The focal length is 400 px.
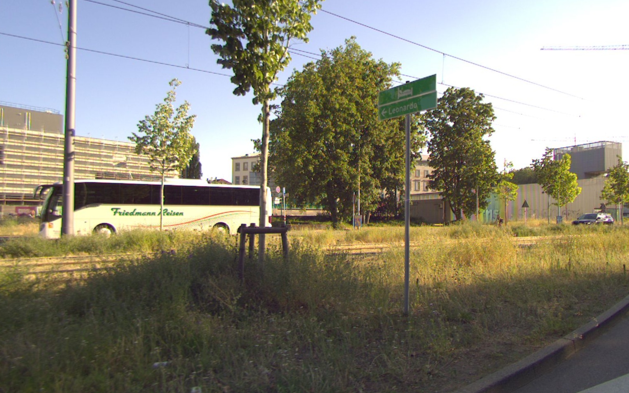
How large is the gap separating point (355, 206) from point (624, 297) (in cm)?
3598

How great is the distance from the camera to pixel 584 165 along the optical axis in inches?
2675

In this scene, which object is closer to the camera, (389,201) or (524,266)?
(524,266)

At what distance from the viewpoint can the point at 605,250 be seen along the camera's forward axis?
9.87 m

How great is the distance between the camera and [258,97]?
222 inches

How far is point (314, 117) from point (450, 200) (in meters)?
28.6

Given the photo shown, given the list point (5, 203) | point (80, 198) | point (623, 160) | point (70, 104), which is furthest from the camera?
point (5, 203)

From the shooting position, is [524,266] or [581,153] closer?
[524,266]

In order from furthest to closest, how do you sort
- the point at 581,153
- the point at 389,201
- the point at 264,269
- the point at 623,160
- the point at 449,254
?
1. the point at 581,153
2. the point at 389,201
3. the point at 623,160
4. the point at 449,254
5. the point at 264,269

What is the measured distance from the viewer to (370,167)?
137 feet

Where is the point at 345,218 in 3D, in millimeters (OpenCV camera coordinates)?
(3363, 2204, 42766)

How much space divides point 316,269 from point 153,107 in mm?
12971

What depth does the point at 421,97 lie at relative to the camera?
16.6 ft

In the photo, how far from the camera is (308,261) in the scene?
218 inches

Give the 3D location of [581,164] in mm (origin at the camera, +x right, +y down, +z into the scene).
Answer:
(46810, -5450, 68631)

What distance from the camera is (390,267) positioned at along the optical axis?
872cm

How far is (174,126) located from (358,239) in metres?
8.82

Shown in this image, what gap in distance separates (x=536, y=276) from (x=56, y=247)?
1254 cm

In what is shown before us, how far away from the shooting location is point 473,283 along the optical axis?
679cm

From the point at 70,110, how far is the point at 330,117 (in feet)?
71.1

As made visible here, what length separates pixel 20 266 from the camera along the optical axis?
20.8 ft

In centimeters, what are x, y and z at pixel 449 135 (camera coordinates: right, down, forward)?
(1560, -677, 4597)

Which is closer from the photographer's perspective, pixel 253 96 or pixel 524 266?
pixel 253 96
